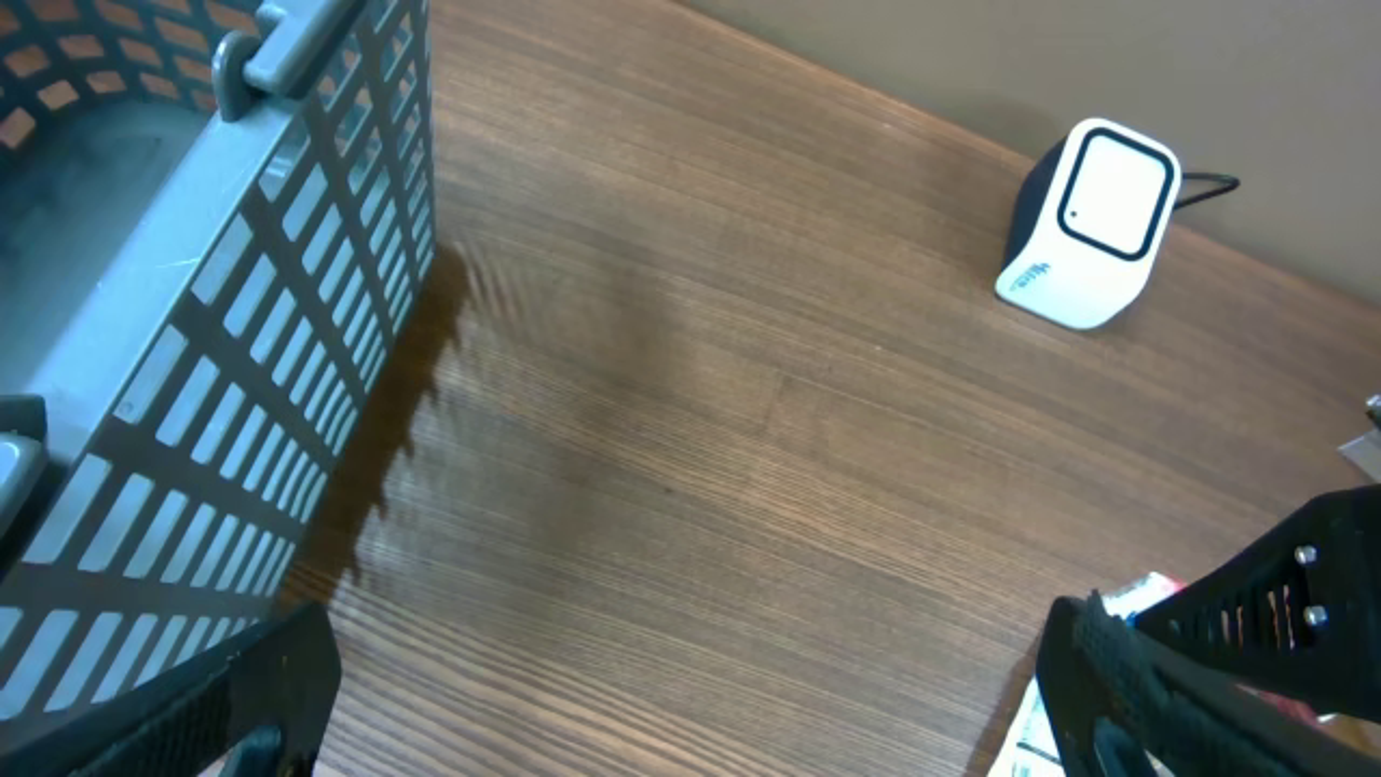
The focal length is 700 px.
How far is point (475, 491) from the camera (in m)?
0.412
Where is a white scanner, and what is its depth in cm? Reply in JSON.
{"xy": [1101, 191], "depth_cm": 48.7}
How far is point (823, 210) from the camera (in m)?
0.530
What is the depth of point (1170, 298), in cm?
56.7
